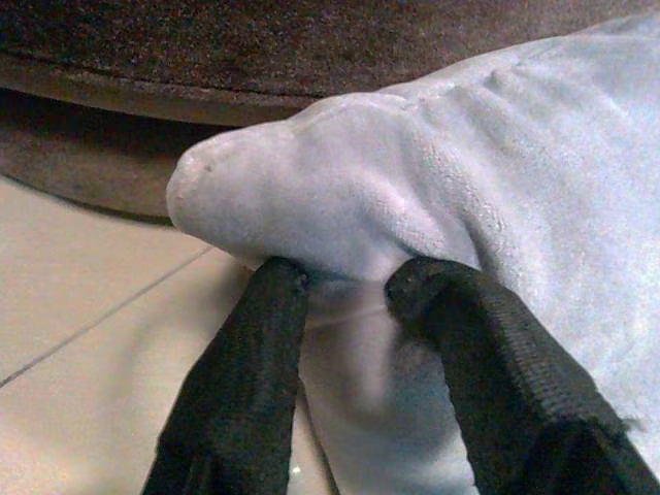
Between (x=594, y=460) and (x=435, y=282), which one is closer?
(x=594, y=460)

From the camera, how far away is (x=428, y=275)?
0.292ft

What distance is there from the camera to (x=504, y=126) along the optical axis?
0.11m

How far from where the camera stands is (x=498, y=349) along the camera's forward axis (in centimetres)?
6.6

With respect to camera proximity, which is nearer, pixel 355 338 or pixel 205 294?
pixel 355 338

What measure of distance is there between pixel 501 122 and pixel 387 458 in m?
0.09

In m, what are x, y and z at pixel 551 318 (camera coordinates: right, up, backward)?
(0.051, -0.017, -0.096)

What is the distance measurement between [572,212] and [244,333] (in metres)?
0.08

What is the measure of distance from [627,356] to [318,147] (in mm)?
96

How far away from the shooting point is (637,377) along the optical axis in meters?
0.11

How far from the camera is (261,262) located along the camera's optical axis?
0.10 m

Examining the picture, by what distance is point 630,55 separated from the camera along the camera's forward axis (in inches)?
5.00

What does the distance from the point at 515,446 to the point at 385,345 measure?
0.04m

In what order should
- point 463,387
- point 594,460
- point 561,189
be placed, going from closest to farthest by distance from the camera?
1. point 594,460
2. point 463,387
3. point 561,189

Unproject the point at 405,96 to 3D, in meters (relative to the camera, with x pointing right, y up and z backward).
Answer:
(0.021, 0.042, -0.116)

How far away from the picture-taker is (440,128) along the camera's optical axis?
105 millimetres

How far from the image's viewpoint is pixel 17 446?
0.931 feet

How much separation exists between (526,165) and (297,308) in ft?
0.22

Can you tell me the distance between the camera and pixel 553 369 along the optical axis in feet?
0.20

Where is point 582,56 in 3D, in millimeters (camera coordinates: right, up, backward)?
(79, 60, -129)

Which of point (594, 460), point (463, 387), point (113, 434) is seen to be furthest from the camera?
point (113, 434)

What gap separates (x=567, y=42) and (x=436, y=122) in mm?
70
